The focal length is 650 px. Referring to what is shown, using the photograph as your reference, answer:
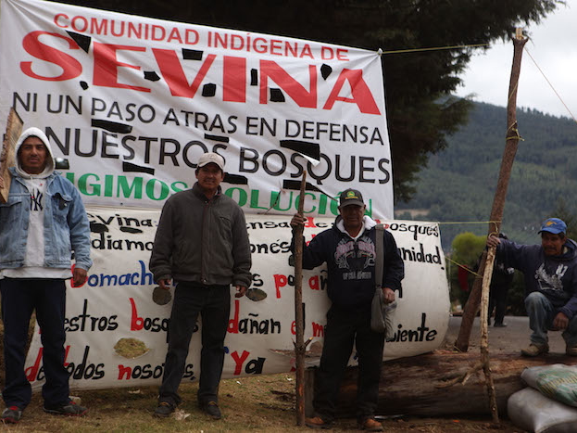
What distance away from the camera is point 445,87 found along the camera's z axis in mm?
12307

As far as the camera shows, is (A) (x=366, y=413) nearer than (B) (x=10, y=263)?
No

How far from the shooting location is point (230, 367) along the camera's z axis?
547 cm

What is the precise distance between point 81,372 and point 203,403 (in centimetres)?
100

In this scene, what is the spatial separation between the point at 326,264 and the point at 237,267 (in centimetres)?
95

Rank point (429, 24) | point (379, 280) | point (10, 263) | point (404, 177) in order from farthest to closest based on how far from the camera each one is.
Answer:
point (404, 177) > point (429, 24) > point (379, 280) > point (10, 263)

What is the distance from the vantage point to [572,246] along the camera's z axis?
19.0 feet

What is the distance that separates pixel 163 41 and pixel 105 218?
172cm

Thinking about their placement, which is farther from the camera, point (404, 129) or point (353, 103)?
point (404, 129)

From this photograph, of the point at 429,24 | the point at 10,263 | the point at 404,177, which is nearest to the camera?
the point at 10,263

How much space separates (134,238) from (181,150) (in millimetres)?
916

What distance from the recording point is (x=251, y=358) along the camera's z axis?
5511 millimetres

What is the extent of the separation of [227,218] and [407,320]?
1.88m

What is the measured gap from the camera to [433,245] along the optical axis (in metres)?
6.09

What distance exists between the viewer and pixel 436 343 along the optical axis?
5.84 meters

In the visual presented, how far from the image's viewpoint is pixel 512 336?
10667 millimetres

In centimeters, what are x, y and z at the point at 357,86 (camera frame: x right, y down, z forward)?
(68, -127, 639)

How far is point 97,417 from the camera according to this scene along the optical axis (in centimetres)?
489

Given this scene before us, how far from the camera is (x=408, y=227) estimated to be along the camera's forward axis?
6102 millimetres

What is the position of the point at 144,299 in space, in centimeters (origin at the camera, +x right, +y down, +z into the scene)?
(-118, 68, 534)

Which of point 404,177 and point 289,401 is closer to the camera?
point 289,401

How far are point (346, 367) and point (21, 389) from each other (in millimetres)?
2606

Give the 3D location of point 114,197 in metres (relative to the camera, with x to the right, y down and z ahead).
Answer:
(-1.51, -0.17, 5.64)
